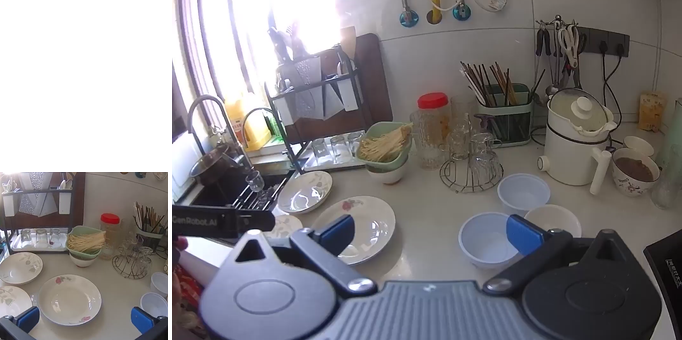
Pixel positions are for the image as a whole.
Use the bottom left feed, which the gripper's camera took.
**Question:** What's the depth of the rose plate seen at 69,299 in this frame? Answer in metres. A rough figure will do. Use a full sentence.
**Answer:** The estimated depth of the rose plate seen at 69,299 from the camera is 0.49 metres.

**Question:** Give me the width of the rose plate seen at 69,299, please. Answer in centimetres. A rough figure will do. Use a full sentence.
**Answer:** The rose plate seen at 69,299 is roughly 21 centimetres across.

